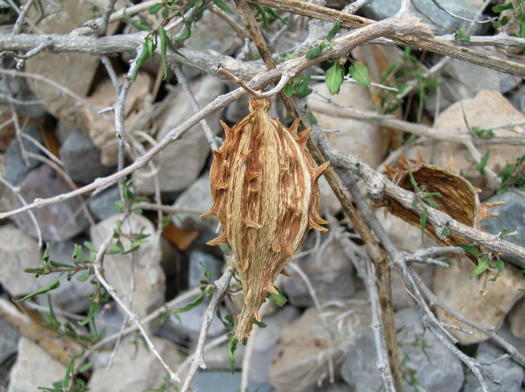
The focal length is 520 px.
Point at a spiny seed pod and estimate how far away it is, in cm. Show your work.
Pixel: (264, 200)
Endpoints: (243, 340), (268, 99)
Size in pixels = √((268 - 243)² + (340 - 99)²) = 242 px
Actual size ≈ 7.4 cm
Depth = focal length · actual size / size in pixels = 520 · 7.4 / 242 = 15.9 cm
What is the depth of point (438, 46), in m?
0.158
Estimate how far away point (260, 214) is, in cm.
15.8
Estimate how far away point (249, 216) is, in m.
0.158
